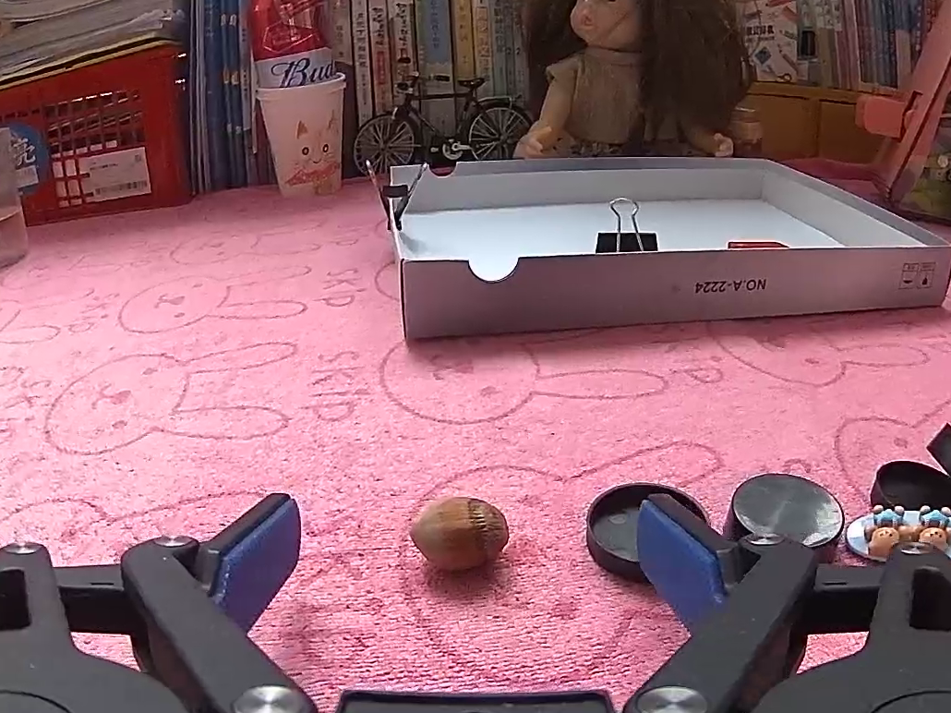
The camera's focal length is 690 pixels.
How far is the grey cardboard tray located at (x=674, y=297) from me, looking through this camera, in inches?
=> Approximately 11.8 in.
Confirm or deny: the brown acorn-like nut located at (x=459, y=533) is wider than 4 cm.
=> No.
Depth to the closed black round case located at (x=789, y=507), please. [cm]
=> Approximately 17.2 cm.
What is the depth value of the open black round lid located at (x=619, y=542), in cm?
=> Approximately 17.6 cm.
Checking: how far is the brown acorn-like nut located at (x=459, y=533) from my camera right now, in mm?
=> Approximately 163 mm.
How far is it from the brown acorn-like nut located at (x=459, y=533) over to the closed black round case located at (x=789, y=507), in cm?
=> Approximately 9.1 cm.
